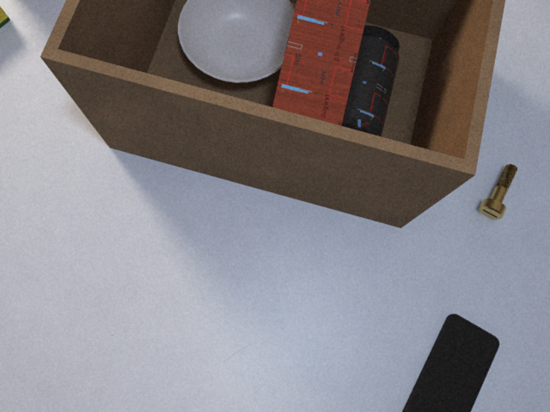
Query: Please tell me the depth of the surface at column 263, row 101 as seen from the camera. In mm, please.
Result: 673 mm
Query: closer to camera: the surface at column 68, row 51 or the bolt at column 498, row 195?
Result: the surface at column 68, row 51
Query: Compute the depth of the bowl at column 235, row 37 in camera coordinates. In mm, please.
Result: 692 mm
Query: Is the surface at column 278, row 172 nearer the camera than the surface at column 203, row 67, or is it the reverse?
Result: the surface at column 278, row 172
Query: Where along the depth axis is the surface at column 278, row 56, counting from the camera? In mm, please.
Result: 672 mm
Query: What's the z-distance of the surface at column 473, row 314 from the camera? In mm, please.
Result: 614 mm
